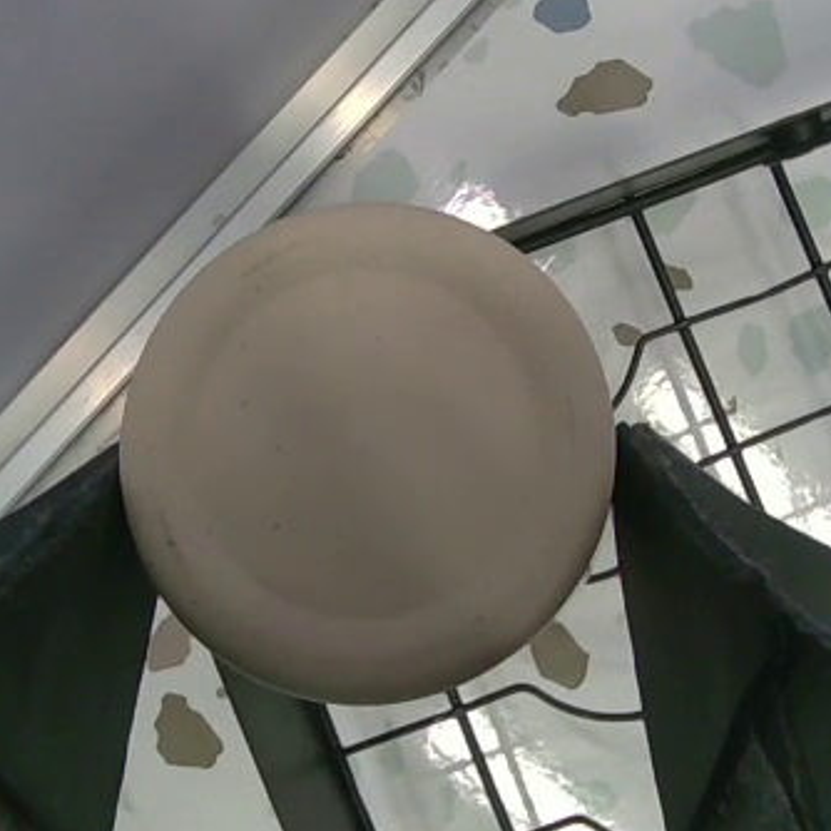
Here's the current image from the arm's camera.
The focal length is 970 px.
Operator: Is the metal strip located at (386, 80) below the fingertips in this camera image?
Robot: No.
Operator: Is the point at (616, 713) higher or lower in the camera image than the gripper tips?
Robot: In the camera image, the point at (616, 713) appears lower than the gripper tips.
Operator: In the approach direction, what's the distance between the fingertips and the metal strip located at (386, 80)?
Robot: 0.155 m along the approach axis.
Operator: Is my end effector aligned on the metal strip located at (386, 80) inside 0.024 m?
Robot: No.
